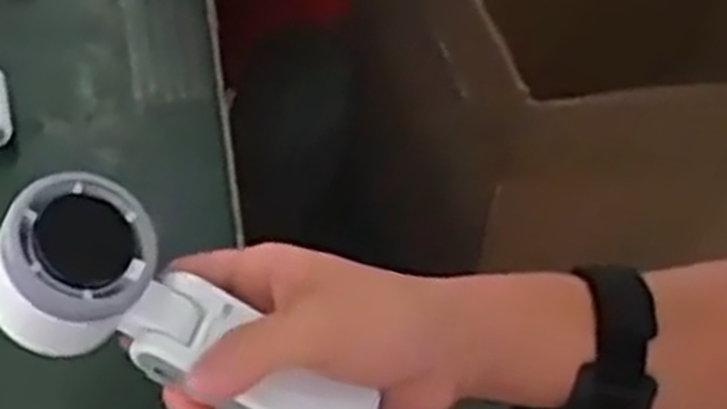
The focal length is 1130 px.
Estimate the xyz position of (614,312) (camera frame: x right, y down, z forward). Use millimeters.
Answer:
(102, 44, 465)

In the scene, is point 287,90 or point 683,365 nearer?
point 683,365

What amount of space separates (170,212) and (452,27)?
1.081 ft

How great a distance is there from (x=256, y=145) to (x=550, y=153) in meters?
0.773

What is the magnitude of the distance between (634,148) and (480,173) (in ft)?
0.378

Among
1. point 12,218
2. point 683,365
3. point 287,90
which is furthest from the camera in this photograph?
point 287,90

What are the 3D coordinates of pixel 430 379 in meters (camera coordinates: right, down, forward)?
(0.027, 0.071, 0.457)

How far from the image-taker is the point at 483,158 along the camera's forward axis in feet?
2.832

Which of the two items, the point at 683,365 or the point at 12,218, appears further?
the point at 683,365

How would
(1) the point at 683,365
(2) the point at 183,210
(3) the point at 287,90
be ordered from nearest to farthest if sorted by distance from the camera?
(1) the point at 683,365 → (2) the point at 183,210 → (3) the point at 287,90

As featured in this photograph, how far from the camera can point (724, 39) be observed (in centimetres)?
129.6

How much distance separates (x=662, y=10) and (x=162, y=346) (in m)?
0.972

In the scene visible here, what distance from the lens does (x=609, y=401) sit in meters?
0.471

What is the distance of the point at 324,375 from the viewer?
43.7 cm

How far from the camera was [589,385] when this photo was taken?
1.541 feet

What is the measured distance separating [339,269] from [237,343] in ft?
0.184

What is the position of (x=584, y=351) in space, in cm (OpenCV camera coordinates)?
(9.0, 6.0, 46.2)

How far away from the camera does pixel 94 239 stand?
42.3 centimetres

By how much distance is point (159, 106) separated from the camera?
0.602 m

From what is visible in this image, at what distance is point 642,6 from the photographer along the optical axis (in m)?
1.270

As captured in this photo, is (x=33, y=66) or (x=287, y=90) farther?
(x=287, y=90)

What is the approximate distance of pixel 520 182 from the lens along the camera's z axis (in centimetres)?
86.8

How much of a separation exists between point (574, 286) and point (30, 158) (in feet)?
0.964
